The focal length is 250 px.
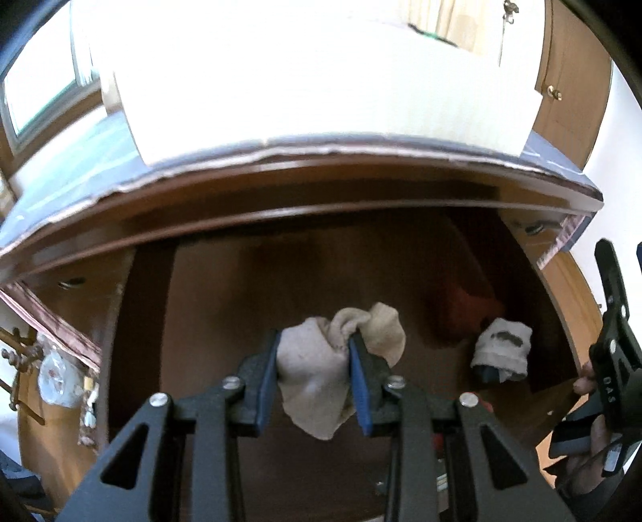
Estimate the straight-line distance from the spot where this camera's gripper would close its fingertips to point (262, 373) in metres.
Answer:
0.051

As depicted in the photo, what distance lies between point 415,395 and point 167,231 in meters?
0.196

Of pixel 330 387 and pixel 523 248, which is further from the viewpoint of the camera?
pixel 523 248

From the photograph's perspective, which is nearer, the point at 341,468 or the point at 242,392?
the point at 242,392

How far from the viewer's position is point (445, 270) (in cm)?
27.7

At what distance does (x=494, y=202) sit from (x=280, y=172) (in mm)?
218

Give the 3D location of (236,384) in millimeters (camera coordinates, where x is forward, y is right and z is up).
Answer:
(74, -26, -37)

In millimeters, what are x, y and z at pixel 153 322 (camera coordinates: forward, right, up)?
(204, -161, -48)

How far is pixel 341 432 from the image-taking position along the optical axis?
17.8 cm

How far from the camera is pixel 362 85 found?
4.86 inches

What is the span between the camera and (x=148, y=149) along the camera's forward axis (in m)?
0.130

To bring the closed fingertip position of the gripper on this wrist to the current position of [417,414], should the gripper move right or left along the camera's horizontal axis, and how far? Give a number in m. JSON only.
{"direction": "right", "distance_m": 0.030}

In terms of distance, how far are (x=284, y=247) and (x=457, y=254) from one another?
23.0 cm

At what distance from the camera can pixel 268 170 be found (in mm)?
138

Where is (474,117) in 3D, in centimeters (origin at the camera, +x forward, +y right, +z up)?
(14.3, 13.7, 13.3)

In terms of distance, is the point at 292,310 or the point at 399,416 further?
the point at 292,310

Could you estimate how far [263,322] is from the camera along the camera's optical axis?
0.236 m

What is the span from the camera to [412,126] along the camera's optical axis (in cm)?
15.4

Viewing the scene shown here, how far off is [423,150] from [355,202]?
0.068m

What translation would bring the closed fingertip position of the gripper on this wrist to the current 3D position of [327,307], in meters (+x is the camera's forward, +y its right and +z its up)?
(0.117, 0.014, 0.001)

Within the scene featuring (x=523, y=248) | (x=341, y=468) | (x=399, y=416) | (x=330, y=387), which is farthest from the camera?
(x=523, y=248)

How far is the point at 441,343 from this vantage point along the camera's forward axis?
8.77 inches

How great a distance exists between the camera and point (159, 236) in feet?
0.567

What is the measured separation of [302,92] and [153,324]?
0.784ft

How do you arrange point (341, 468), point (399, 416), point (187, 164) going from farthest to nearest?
1. point (341, 468)
2. point (187, 164)
3. point (399, 416)

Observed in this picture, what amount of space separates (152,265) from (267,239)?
142 mm

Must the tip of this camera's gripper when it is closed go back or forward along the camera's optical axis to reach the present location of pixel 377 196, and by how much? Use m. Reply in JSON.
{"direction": "forward", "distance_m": 0.047}
